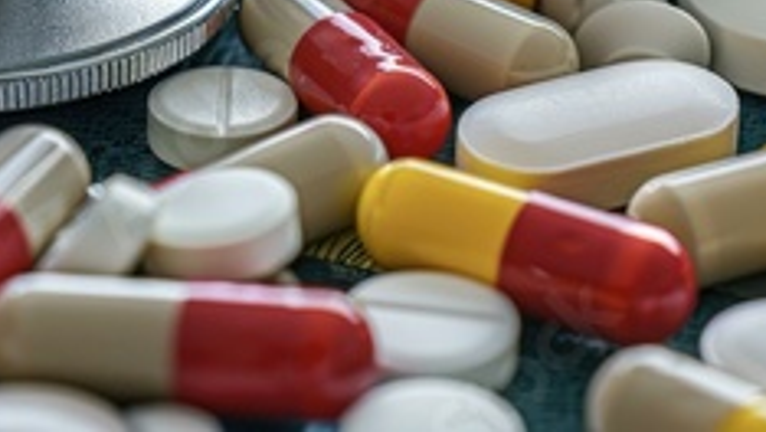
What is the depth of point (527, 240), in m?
0.241
